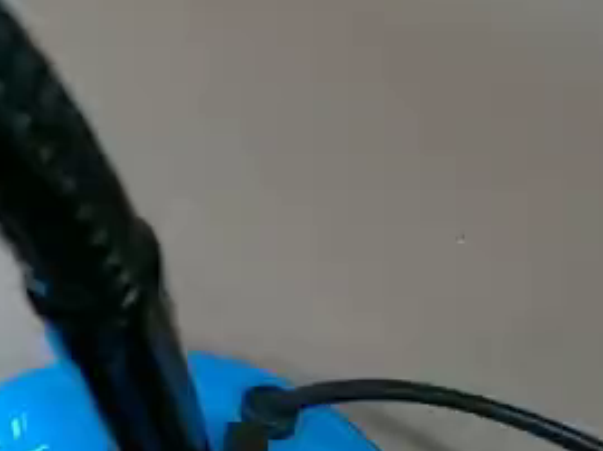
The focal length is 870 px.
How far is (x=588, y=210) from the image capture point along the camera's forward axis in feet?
0.72

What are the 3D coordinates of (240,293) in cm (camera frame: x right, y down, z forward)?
(-1.5, 1.6, 21.4)

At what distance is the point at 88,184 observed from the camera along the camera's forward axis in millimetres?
64

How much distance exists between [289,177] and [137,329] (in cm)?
15.1

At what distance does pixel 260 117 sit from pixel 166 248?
0.149ft

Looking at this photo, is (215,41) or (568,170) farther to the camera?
(215,41)

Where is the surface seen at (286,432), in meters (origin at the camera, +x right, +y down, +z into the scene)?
(-0.003, 0.044, 0.188)

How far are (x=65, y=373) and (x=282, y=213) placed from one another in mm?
66

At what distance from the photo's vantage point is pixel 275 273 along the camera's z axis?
8.49 inches

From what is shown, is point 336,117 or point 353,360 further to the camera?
point 336,117

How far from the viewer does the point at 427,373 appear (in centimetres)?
20.3

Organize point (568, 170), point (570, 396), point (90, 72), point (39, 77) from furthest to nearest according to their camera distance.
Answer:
1. point (90, 72)
2. point (568, 170)
3. point (570, 396)
4. point (39, 77)

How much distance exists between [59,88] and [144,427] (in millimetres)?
46

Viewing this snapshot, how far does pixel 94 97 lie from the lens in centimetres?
24.2

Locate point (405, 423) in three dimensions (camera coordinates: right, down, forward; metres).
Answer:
(0.023, 0.044, 0.198)

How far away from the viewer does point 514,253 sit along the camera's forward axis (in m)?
0.21

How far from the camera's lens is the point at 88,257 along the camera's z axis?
6.8cm

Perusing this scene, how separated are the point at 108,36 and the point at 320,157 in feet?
0.25

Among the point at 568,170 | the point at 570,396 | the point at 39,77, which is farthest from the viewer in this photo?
the point at 568,170

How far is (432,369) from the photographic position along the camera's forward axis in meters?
0.20

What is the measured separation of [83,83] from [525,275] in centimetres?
13.2

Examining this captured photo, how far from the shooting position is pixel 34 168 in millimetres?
59

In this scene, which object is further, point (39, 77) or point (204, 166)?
point (204, 166)
